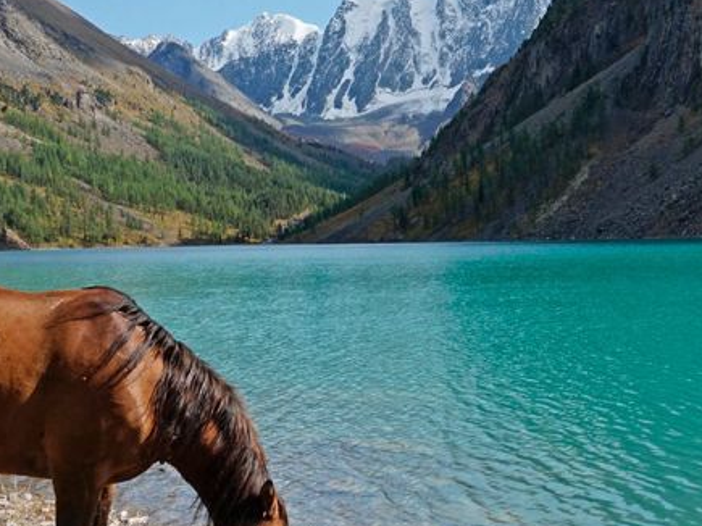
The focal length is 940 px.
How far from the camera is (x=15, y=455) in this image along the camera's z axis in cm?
762

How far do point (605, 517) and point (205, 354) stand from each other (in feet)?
77.0

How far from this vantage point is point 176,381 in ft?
25.8

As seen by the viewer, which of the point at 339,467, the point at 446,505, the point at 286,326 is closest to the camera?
the point at 446,505

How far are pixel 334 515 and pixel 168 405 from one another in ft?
25.3

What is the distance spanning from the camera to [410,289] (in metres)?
70.7

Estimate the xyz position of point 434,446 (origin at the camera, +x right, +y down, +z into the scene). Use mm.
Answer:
(1817, 4000, 20297)

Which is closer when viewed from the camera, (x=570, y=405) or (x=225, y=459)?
(x=225, y=459)

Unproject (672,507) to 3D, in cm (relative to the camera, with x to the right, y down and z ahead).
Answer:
(515, 395, 1510)

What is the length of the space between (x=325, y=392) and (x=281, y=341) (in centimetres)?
1332

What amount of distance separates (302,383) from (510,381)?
6.42m

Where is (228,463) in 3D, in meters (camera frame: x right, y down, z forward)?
(-1.05, 1.72, 7.87)

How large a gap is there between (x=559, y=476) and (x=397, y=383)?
12.2 m

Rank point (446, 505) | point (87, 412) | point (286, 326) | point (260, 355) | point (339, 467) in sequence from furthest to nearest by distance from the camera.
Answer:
point (286, 326) > point (260, 355) > point (339, 467) > point (446, 505) > point (87, 412)

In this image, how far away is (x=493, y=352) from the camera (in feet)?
116

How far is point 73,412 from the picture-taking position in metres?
7.48

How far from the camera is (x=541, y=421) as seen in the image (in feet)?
74.2

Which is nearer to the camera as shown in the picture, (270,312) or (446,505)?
(446,505)

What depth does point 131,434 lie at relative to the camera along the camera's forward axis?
7562 mm

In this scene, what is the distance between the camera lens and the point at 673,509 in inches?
591

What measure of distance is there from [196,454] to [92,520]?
103cm

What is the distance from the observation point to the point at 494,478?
17.2m

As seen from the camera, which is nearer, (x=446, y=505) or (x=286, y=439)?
(x=446, y=505)
